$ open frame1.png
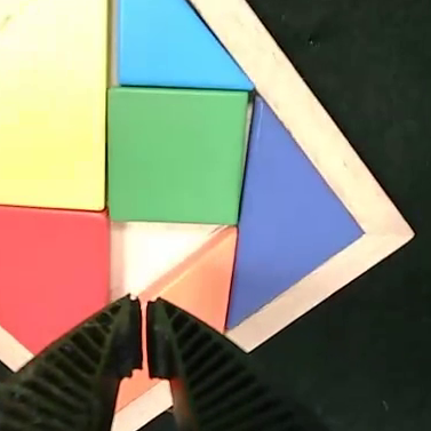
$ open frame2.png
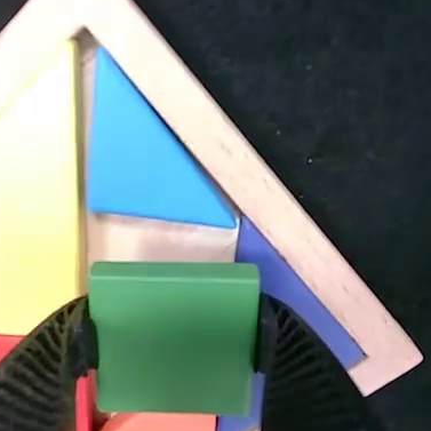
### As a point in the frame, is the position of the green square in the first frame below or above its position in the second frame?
above

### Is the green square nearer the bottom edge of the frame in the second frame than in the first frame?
yes

